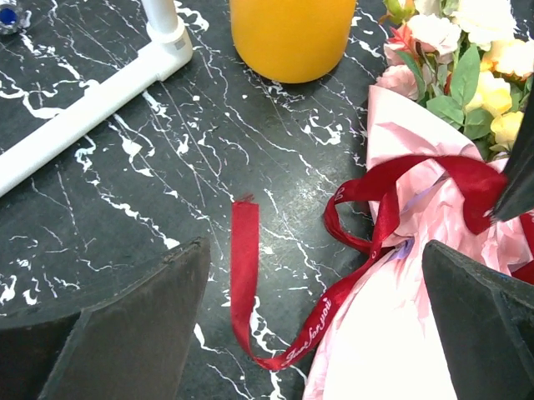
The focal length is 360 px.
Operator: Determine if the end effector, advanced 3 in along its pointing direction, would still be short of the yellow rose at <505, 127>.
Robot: yes
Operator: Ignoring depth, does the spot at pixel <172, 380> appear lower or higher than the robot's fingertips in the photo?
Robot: lower
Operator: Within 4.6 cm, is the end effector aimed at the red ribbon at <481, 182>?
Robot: no
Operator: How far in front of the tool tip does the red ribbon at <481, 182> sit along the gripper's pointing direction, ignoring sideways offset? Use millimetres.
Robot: 57 mm
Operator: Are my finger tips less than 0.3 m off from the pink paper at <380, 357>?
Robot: yes
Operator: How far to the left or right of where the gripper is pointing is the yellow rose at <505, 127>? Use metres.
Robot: right 0.174 m
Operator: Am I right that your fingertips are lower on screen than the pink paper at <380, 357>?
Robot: no
